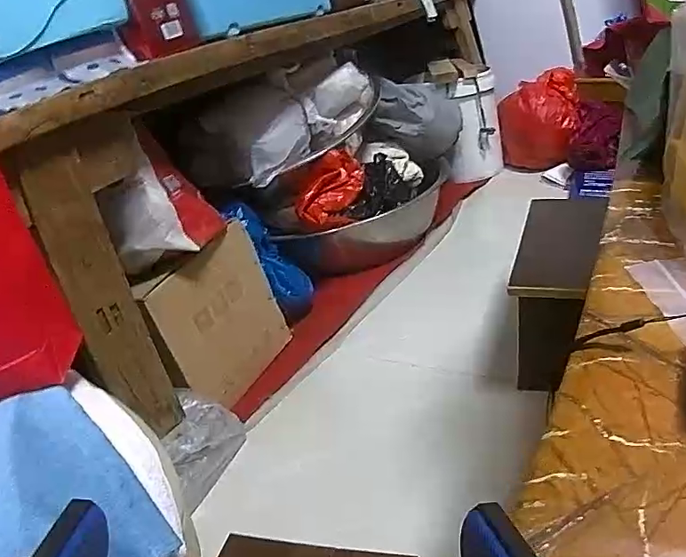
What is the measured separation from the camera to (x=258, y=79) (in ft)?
3.764

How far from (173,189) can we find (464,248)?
78.1 centimetres

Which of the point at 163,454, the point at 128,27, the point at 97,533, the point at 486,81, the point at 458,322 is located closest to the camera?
the point at 97,533

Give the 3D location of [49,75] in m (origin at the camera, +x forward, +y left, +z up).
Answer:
(0.641, 0.391, 0.296)

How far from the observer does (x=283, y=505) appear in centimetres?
78.3

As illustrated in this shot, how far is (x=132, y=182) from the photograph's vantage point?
0.809m

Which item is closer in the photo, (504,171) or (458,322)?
(458,322)

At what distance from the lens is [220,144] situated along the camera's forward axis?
112.5cm

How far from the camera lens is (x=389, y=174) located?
132.7 cm

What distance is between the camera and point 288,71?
3.777 feet

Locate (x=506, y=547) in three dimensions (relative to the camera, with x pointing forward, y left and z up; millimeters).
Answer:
(89, -32, -48)

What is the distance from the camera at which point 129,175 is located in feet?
2.605

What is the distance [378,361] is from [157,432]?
0.451 meters

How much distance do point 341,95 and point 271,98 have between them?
171 mm

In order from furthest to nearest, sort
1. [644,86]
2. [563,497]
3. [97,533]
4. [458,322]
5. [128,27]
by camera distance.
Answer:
[458,322], [128,27], [644,86], [563,497], [97,533]

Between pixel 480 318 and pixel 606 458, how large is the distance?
918 millimetres

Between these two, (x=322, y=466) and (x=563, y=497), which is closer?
(x=563, y=497)

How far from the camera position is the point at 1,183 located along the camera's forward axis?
40.9cm

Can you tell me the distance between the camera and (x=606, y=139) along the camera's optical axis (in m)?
1.520

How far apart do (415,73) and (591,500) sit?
175.1 centimetres

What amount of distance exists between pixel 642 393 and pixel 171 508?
38.7 cm

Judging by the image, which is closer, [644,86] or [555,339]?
[644,86]

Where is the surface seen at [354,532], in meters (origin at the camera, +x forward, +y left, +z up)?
(0.711, -0.023, -0.355)
